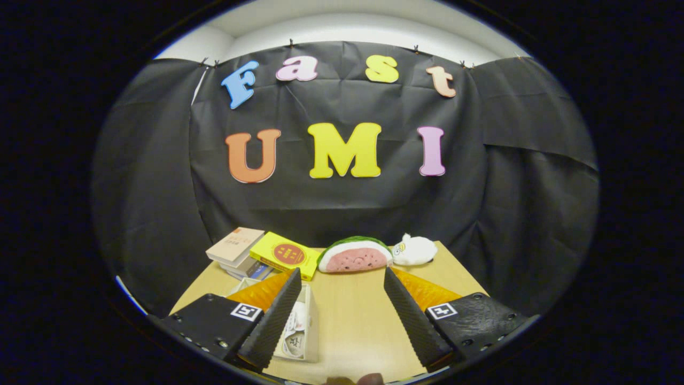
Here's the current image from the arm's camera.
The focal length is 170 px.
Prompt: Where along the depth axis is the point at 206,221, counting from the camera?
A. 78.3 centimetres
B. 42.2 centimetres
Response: A. 78.3 centimetres

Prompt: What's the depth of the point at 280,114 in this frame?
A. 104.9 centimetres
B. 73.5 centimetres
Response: B. 73.5 centimetres

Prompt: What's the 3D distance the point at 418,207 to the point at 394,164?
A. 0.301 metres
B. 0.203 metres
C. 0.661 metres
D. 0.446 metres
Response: A. 0.301 metres

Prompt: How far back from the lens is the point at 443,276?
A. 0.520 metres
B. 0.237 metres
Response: A. 0.520 metres

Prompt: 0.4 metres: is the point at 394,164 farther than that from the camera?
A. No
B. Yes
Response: B. Yes

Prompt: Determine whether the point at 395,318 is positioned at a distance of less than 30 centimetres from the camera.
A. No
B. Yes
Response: A. No

